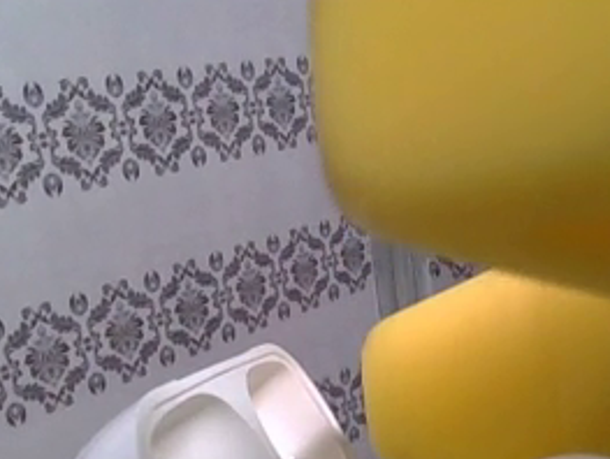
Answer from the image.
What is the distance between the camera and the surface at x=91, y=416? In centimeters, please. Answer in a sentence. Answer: Relative to the camera, the surface at x=91, y=416 sits at a depth of 62.0 cm.
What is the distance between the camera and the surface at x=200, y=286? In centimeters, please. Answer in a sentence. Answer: Relative to the camera, the surface at x=200, y=286 sits at a depth of 68.7 cm.
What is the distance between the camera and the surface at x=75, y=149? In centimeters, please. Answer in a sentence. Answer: Relative to the camera, the surface at x=75, y=149 sits at a depth of 61.6 cm.
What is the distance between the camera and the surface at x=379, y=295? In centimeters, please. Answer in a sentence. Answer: Relative to the camera, the surface at x=379, y=295 sits at a depth of 82.9 cm.
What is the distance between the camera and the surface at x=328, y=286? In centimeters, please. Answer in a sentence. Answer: Relative to the camera, the surface at x=328, y=286 sits at a depth of 78.5 cm.
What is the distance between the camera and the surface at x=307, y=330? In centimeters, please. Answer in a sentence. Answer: Relative to the camera, the surface at x=307, y=330 sits at a depth of 76.6 cm.
